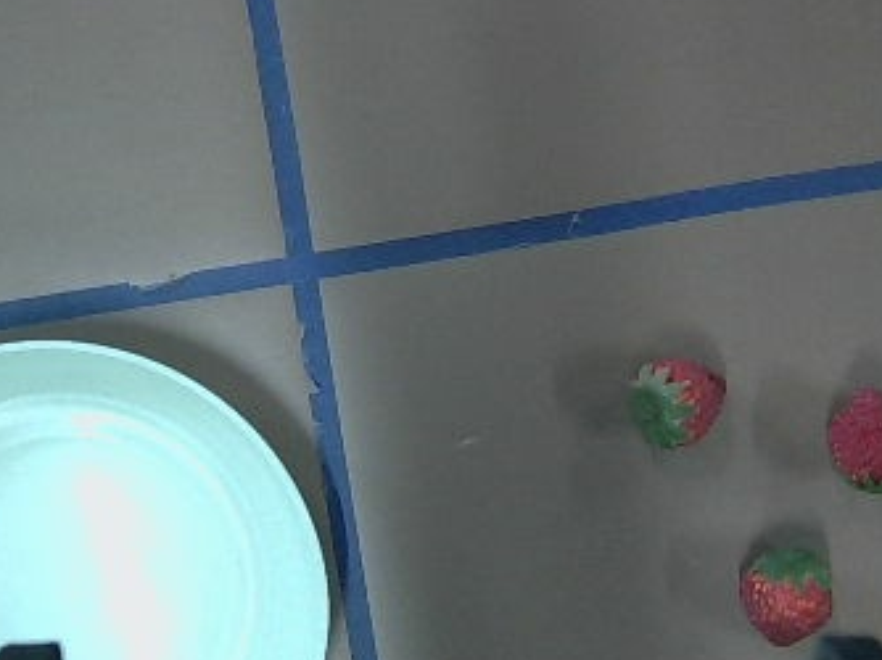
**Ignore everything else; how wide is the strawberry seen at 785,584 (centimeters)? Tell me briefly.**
For the strawberry seen at 785,584, the width is 3.0 cm.

